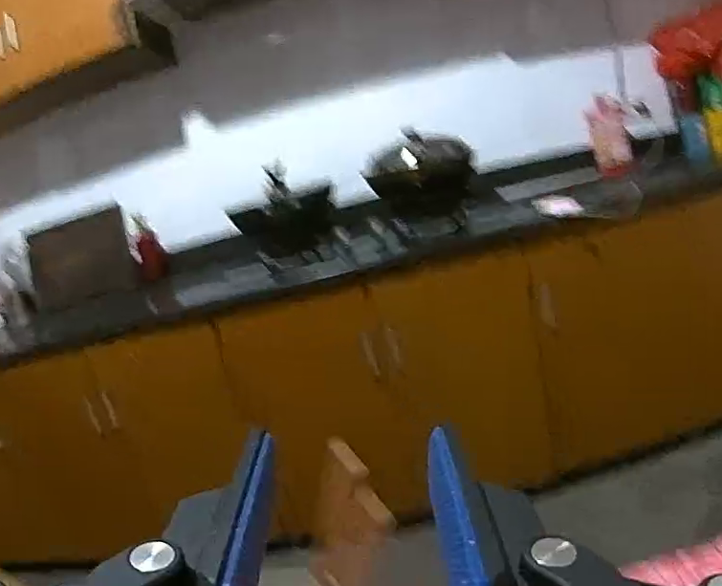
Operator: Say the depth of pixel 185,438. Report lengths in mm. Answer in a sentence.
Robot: In camera coordinates, pixel 185,438 has a depth of 1451 mm.
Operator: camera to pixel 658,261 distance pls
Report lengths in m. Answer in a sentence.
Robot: The distance from the camera to pixel 658,261 is 1.342 m.
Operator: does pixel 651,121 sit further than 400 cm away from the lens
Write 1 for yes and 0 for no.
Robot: 0
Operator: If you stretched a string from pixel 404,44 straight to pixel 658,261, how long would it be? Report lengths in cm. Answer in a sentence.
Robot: Measured in 3D, the distance from pixel 404,44 to pixel 658,261 is 104.0 cm.
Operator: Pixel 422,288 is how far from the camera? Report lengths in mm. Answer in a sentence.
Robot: Relative to the camera, pixel 422,288 sits at a depth of 1365 mm.
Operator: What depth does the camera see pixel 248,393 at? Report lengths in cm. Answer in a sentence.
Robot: Pixel 248,393 has a depth from the camera of 142.2 cm.
